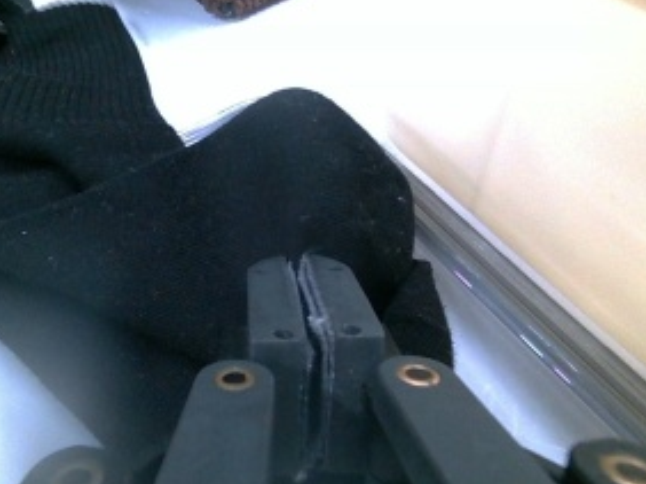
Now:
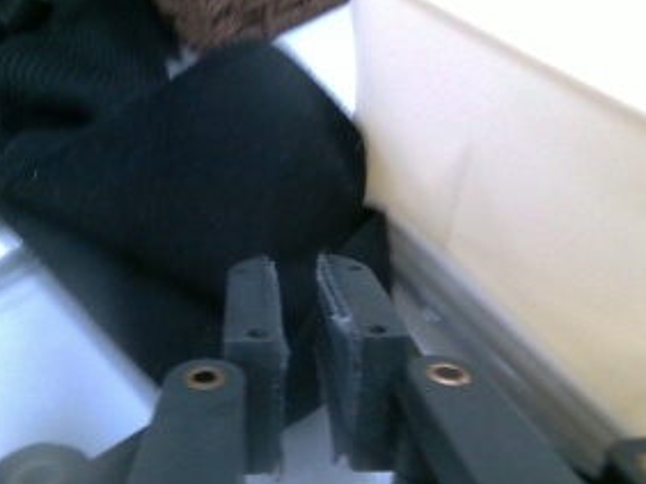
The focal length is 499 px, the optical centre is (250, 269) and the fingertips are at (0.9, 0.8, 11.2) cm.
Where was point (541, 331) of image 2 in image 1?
[580, 292]
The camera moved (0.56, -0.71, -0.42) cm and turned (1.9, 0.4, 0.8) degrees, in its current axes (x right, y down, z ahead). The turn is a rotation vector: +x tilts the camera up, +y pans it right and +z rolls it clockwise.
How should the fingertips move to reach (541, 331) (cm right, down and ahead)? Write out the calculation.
Match in image 1: (580, 292)
Lens distortion: small
Without the rotation = (580, 292) rotated by (-1.9, -0.4, -0.8) degrees = (576, 304)
Parallax in x = 576 - 541 = 35 px
Pixels from centre = 576 - 250 = 326 px
Depth = (focal length * move right - pixels from centre * move ahead) / parallax = (499 * 0.56 - 326 * (-0.42)) / 35 = (279.44 - (-136.92)) / 35 = 416.36 / 35 = 11.9 cm
Right of the camera = (x - centre x) * depth / focal length = (541 - 250) * 11.9 / 499 = 6.9 cm
Down from the camera = (y - centre y) * depth / focal length = (331 - 269) * 11.9 / 499 = 1.5 cm
From the fingertips = (right, down, depth) - fingertips = (6.9, 1.5, 11.9) - (0.9, 0.8, 11.2) = (6.0, 0.7, 0.7) cm
Between the fingers? no
